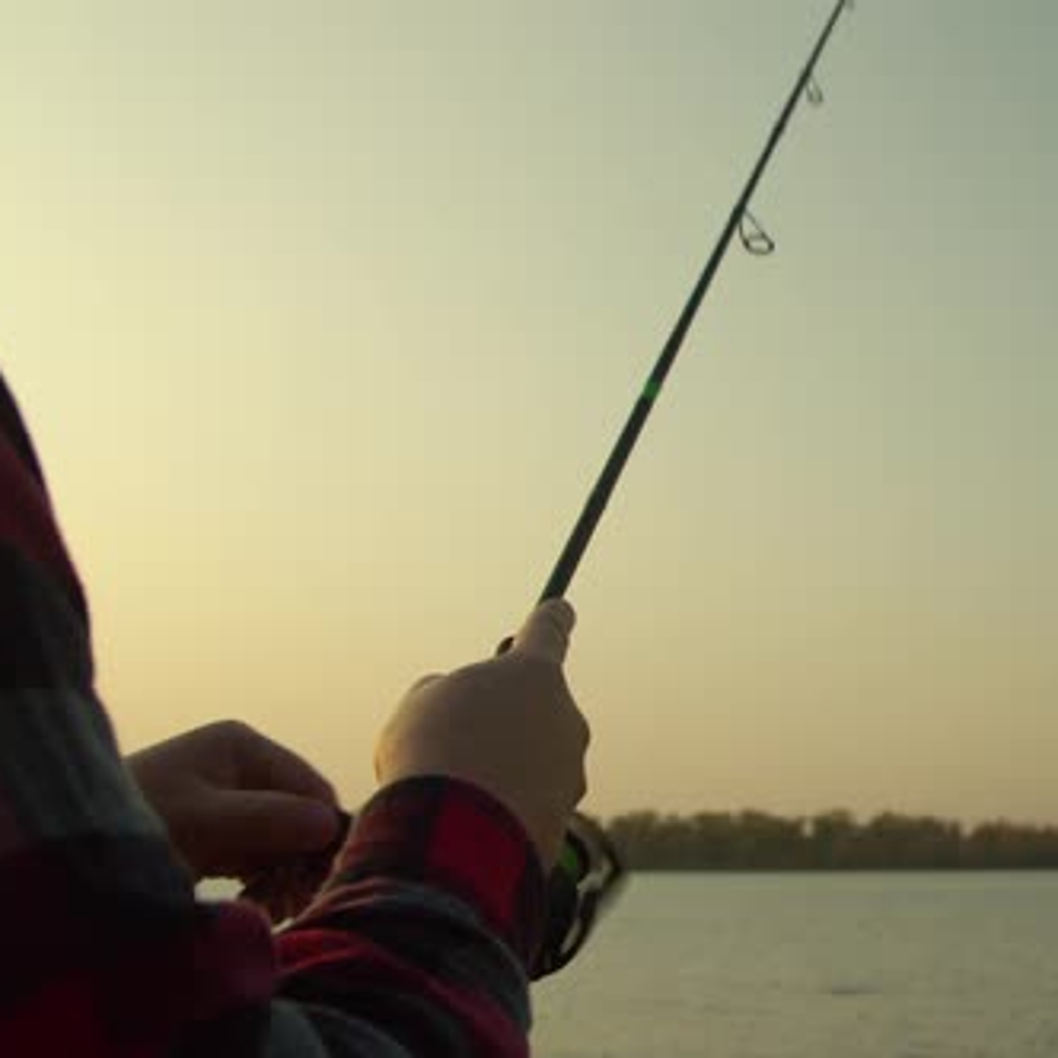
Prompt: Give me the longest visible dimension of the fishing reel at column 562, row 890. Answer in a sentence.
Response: The physical length of the fishing reel at column 562, row 890 comes to roughly 16.0 centimetres.

